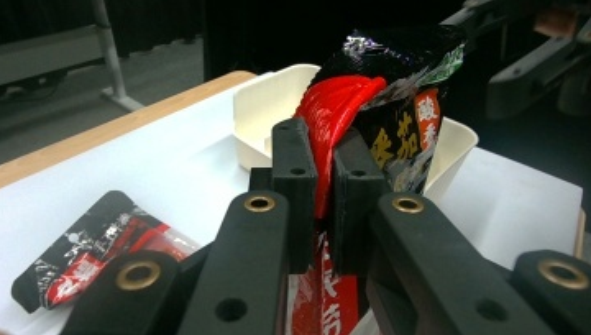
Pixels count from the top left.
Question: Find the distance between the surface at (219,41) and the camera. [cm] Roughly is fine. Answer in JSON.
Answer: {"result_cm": 152}

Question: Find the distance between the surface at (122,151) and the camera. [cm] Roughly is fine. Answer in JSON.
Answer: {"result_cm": 44}

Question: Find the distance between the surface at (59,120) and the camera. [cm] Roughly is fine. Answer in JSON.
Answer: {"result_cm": 169}

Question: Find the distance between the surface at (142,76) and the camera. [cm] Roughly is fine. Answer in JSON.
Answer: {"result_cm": 214}

